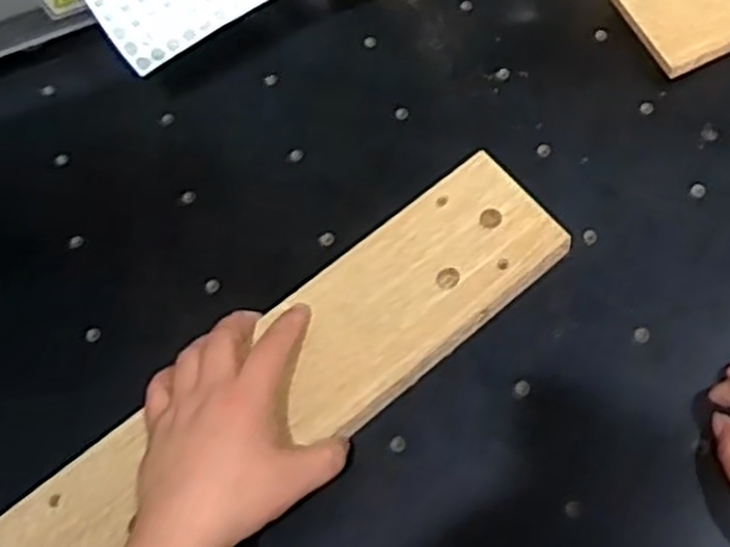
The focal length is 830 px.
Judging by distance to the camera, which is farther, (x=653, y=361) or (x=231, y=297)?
(x=231, y=297)

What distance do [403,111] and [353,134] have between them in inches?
1.58

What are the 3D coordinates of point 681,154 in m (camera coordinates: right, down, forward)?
(0.221, -0.082, 0.546)

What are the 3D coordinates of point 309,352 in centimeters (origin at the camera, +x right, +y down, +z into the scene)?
(-3.0, 4.6, 52.2)

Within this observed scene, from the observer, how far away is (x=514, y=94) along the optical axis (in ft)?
1.947

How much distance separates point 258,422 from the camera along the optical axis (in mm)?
472

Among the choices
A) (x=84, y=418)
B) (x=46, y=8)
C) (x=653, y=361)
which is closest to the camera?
(x=653, y=361)

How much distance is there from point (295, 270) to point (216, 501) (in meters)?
0.172

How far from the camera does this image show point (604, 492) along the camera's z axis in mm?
479

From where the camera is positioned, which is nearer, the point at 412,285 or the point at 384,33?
the point at 412,285

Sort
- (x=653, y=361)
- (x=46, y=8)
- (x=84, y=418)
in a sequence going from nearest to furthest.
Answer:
(x=653, y=361) → (x=84, y=418) → (x=46, y=8)

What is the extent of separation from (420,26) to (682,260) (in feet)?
0.911

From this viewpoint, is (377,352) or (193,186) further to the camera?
(193,186)

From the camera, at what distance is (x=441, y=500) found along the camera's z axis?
0.493 meters

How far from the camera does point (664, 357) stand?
0.494m

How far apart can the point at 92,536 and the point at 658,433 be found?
1.061 feet

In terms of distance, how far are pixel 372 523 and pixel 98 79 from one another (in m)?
0.398

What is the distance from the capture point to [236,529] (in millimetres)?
453

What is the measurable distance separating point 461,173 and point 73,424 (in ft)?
0.946

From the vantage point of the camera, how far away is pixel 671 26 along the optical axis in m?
0.560

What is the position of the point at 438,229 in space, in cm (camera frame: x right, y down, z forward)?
(4.9, -2.9, 53.7)

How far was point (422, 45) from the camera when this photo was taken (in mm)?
629

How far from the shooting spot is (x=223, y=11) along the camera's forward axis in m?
0.593
